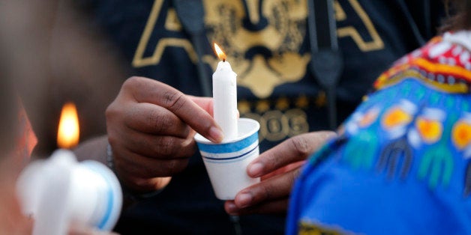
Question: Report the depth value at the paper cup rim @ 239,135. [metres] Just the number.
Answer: 0.78

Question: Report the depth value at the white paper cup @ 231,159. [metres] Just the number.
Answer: 0.74

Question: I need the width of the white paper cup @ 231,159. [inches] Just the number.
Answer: 3

